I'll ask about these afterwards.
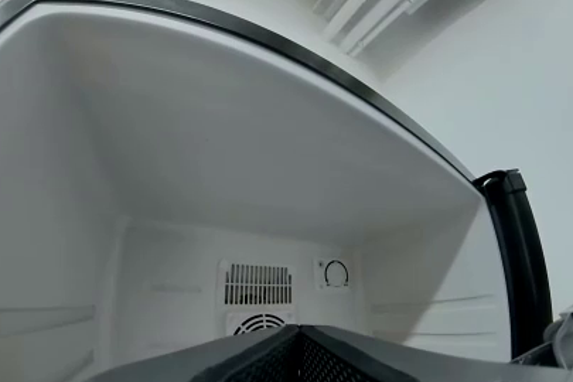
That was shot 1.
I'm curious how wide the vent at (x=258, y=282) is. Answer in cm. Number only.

4.8

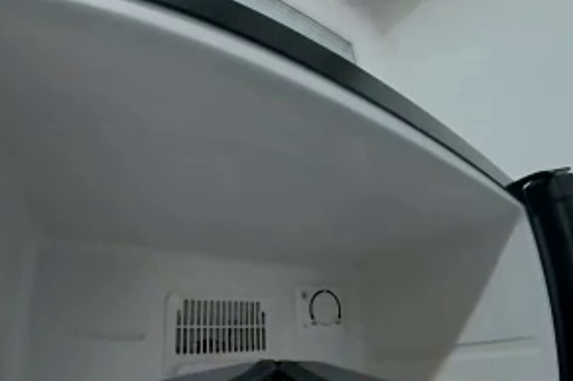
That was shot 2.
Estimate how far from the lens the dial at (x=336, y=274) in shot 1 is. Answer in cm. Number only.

31.4

